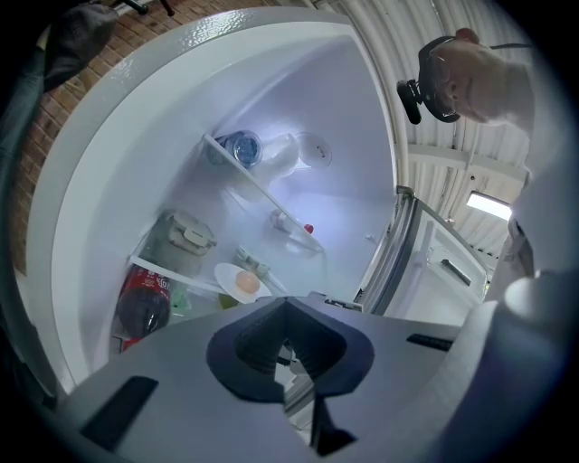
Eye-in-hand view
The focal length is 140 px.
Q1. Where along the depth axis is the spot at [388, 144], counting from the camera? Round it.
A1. roughly 9in

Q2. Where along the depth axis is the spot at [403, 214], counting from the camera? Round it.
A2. roughly 13in

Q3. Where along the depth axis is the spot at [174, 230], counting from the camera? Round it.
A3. roughly 10in

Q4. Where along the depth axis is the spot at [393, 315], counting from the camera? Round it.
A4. roughly 10in

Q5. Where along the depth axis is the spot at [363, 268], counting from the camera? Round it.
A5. roughly 13in

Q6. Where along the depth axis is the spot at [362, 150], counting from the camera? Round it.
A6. roughly 11in

